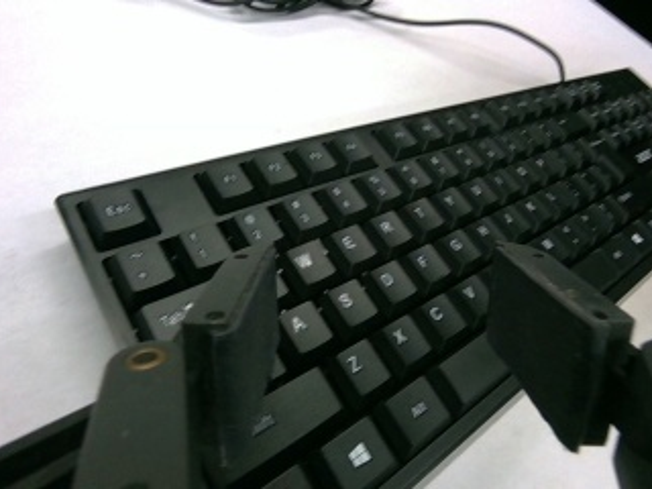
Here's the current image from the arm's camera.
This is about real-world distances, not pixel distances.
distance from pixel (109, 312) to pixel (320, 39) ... 217 millimetres
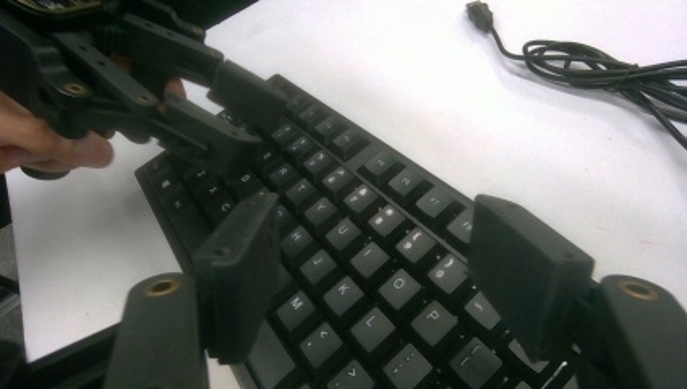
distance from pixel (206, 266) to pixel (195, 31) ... 178 millimetres
